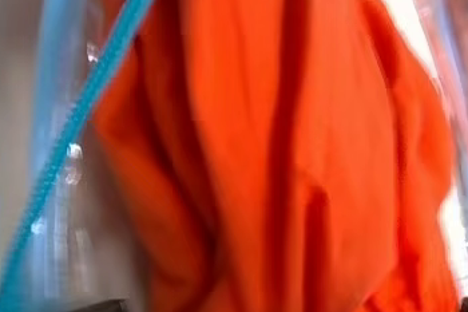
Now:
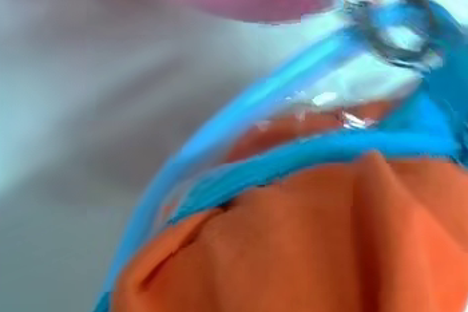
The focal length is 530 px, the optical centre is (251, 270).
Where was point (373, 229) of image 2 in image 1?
moved
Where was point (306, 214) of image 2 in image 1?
moved
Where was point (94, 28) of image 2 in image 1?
out of view
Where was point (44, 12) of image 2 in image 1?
out of view
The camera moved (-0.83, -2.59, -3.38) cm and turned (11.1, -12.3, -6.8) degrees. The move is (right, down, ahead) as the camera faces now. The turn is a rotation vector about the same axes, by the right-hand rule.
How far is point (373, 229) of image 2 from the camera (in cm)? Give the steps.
Same point in image 1: it moved, so can't triangulate
Depth ≈ 6.7 cm
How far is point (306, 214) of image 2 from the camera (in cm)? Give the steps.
Same point in image 1: it moved, so can't triangulate
Depth ≈ 7.0 cm
